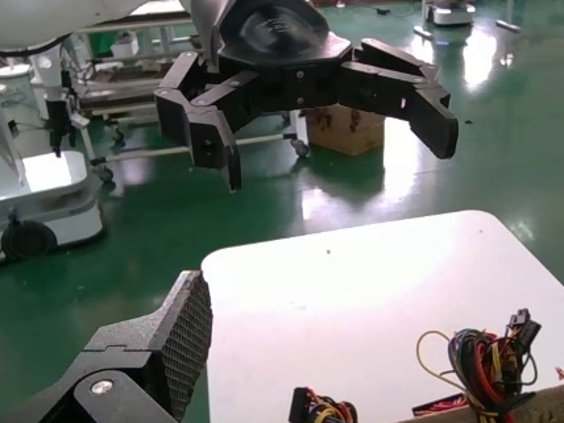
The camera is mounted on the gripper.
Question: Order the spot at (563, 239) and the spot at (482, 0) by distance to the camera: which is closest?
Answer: The spot at (563, 239)

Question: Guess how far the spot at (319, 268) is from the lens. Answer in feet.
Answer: About 3.0 ft

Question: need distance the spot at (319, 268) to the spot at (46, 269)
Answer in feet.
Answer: About 4.3 ft

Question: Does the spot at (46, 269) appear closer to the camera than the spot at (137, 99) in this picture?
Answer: Yes

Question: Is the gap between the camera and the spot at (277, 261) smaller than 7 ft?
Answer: Yes

